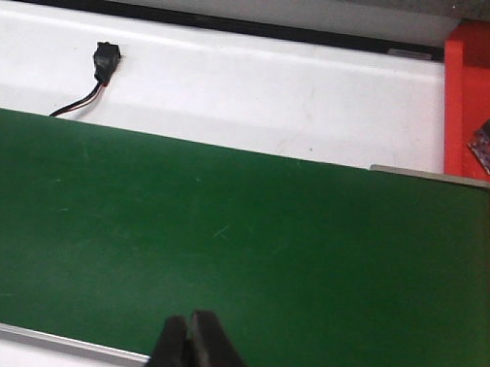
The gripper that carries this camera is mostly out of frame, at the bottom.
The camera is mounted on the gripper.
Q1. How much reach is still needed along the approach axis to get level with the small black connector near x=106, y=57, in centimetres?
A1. about 36.7 centimetres

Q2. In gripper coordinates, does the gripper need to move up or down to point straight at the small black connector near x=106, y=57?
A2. up

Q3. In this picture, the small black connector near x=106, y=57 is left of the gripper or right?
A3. left

